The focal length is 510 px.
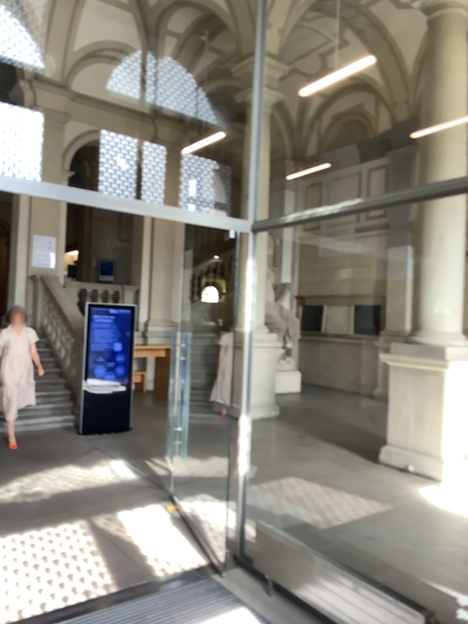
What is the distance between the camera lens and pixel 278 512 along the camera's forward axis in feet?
14.4

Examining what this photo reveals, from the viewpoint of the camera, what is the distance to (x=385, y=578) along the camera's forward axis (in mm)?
3338

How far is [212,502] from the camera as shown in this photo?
452 centimetres

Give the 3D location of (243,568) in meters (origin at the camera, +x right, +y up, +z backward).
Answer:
(0.07, -1.75, -3.39)

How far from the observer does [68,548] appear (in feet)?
11.5

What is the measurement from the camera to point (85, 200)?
2893 mm

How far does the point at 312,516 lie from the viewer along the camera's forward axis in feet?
14.1

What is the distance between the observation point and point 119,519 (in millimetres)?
4031

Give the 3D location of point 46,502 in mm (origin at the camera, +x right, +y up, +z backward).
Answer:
(-1579, -1665, -4305)

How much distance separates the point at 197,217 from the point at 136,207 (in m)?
0.43

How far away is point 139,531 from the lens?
3.83 meters

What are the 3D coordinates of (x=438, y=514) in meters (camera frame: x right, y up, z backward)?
(1.78, -1.81, -4.41)

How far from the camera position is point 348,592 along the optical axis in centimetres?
252

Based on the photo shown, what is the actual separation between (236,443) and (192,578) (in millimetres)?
876
